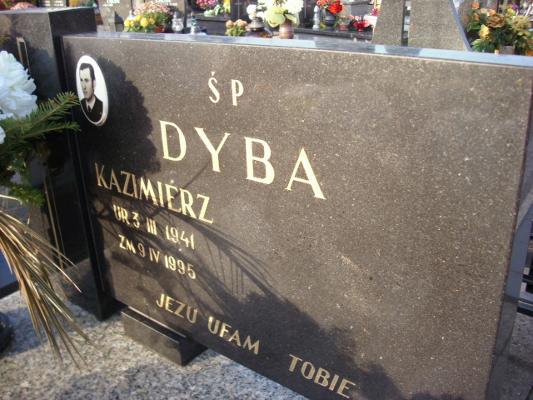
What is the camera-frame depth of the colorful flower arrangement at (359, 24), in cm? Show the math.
Opposite edges: (349, 22), (372, 26)
Actual span across the view ≈ 19.8 cm
Apparent span = √((372 − 349)² + (26 − 22)²) = 23 px
Focal length ≈ 570 px
Depth = focal length × actual span ÷ apparent span = 570 × 19.8 ÷ 23 = 490.7 cm
